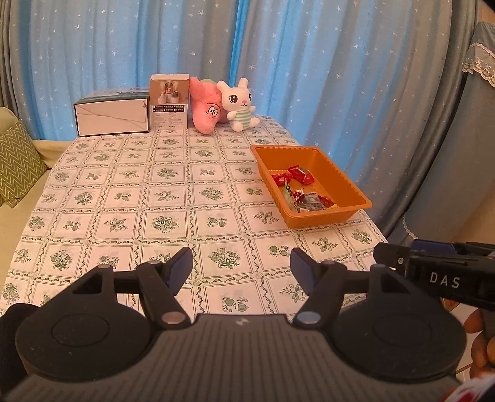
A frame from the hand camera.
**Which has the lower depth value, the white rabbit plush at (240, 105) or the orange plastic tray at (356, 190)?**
Looks like the orange plastic tray.

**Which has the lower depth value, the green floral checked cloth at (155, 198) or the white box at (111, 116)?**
Looks like the green floral checked cloth.

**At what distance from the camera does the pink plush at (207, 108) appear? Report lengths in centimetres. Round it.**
77 cm or so.

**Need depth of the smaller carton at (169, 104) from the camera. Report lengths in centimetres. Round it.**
I'd say 72 cm.

